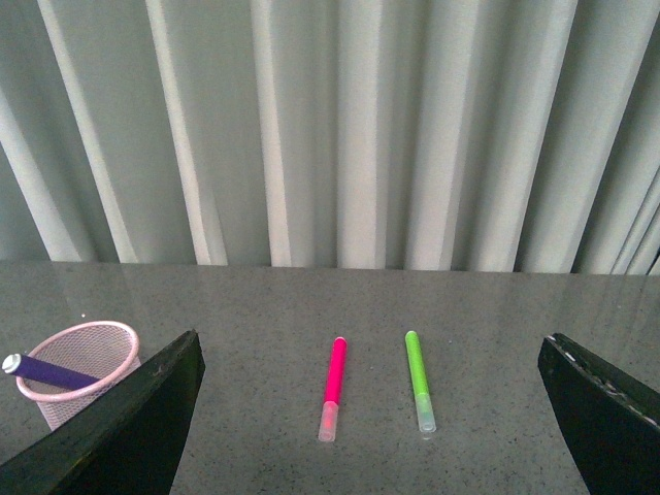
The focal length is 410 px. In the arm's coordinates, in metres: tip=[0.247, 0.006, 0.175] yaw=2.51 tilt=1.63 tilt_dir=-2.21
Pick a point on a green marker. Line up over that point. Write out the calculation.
Green marker: pixel (418, 375)
Where the gripper would land: below the image
Error right in the image ≈ 0.079 m
Error up in the image ≈ 0.250 m
Image right, in the arm's axes = (cos(yaw), sin(yaw)) = (cos(2.51), sin(2.51)) = (-0.807, 0.590)
Image up, in the arm's axes = (-sin(yaw), cos(yaw)) = (-0.590, -0.807)
Move = error right × image right + error up × image up = 0.079 × (-0.807, 0.590) + 0.250 × (-0.590, -0.807) = (-0.211, -0.155) m
New position = tip + move = (0.247, 0.006) + (-0.211, -0.155) = (0.036, -0.149) m
Length of the move = √((-0.211)² + (-0.155)²) = 0.262 m
Lined up already (within 0.02 m)? 0.262 ≥ 0.02, so no
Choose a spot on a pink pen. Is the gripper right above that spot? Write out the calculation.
Pink pen: pixel (337, 358)
Where the gripper would land: below the image
Error right in the image ≈ -0.007 m
Error up in the image ≈ 0.276 m
Image right, in the arm's axes = (cos(yaw), sin(yaw)) = (cos(2.51), sin(2.51)) = (-0.807, 0.590)
Image up, in the arm's axes = (-sin(yaw), cos(yaw)) = (-0.590, -0.807)
Move = error right × image right + error up × image up = -0.007 × (-0.807, 0.590) + 0.276 × (-0.590, -0.807) = (-0.157, -0.227) m
New position = tip + move = (0.247, 0.006) + (-0.157, -0.227) = (0.090, -0.221) m
Length of the move = √((-0.157)² + (-0.227)²) = 0.276 m
Lined up (within 0.02 m)? 0.276 ≥ 0.02, so no
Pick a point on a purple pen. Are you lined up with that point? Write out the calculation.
Purple pen: pixel (19, 365)
Where the gripper would land: below the image
Error right in the image ≈ -0.235 m
Error up in the image ≈ 0.145 m
Image right, in the arm's axes = (cos(yaw), sin(yaw)) = (cos(2.51), sin(2.51)) = (-0.807, 0.590)
Image up, in the arm's axes = (-sin(yaw), cos(yaw)) = (-0.590, -0.807)
Move = error right × image right + error up × image up = -0.235 × (-0.807, 0.590) + 0.145 × (-0.590, -0.807) = (0.104, -0.256) m
New position = tip + move = (0.247, 0.006) + (0.104, -0.256) = (0.351, -0.250) m
Length of the move = √(0.104² + (-0.256)²) = 0.276 m
Lined up (within 0.02 m)? 0.276 ≥ 0.02, so no
